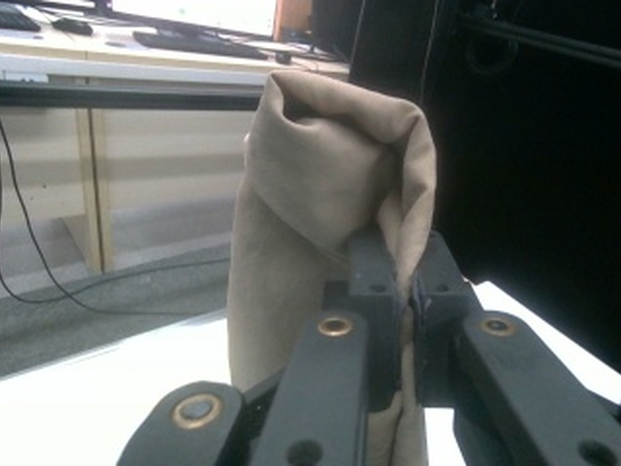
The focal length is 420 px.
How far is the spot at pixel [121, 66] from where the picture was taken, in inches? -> approx. 47.6 in
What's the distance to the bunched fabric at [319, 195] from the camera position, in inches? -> approx. 4.2 in
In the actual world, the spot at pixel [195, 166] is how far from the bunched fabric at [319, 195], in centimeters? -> approx. 150.6 cm
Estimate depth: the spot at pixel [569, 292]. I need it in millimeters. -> approx. 1173 mm
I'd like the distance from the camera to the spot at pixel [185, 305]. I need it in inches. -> approx. 57.5 in
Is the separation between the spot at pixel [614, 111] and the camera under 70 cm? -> no
